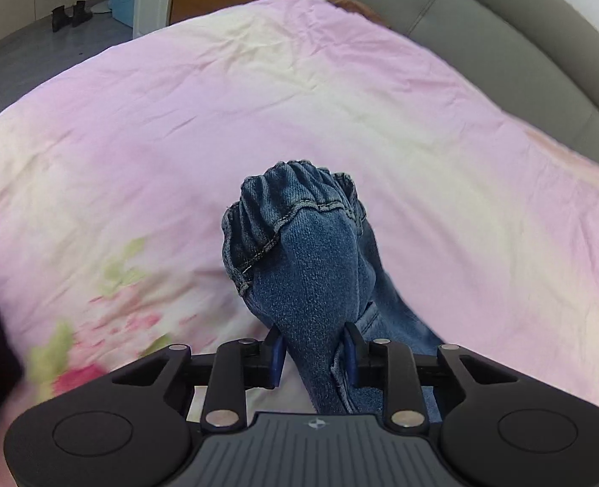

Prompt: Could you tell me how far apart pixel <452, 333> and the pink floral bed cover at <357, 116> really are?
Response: 34.1 cm.

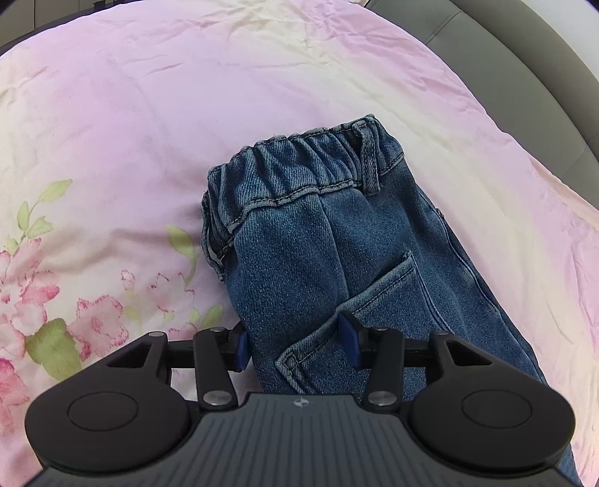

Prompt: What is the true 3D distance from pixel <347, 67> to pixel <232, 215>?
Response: 34.5 cm.

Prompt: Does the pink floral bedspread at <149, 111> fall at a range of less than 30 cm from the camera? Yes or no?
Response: Yes.

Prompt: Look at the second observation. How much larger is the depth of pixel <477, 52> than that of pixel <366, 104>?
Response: 27.5 cm.

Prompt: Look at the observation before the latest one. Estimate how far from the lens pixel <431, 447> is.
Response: 4.9 cm.

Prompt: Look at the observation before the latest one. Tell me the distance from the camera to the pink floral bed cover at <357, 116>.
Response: 45.8 cm.

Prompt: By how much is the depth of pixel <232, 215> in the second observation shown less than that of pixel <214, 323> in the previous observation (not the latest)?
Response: 12.0 cm.

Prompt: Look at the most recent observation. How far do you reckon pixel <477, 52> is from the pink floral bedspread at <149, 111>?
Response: 95.1 cm.

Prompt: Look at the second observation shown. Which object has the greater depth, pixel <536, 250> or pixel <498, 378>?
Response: Pixel <536, 250>.

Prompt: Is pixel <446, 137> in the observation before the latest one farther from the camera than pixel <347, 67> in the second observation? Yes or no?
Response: Yes.

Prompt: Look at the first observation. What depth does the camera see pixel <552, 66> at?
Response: 62.3 cm.

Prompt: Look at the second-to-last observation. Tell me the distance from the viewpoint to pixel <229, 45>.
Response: 44.6 cm.

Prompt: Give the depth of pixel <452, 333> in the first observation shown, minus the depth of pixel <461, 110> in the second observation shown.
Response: -10.6 cm.

